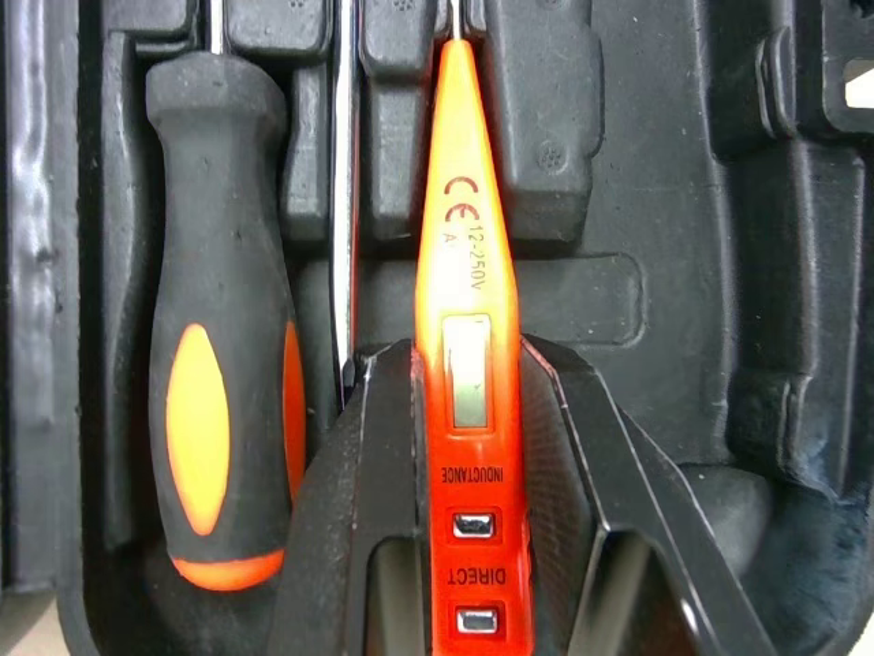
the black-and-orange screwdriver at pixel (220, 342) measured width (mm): 21
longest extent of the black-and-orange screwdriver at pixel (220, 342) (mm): 81
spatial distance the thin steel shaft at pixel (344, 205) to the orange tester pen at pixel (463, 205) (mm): 20
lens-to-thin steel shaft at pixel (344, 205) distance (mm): 92
